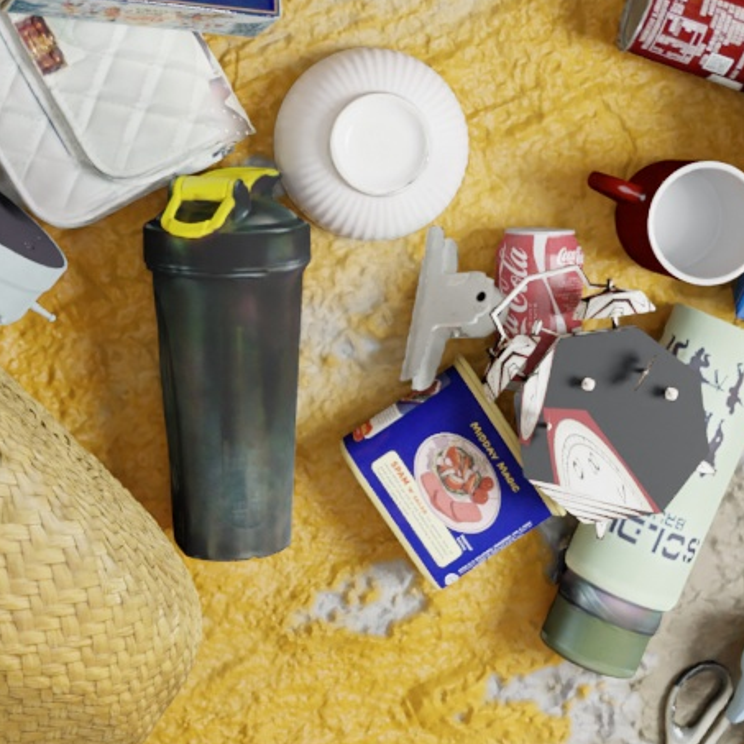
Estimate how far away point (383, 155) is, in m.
0.857
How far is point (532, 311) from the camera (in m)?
0.894
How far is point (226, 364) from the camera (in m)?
0.823
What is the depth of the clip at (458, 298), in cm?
88.9
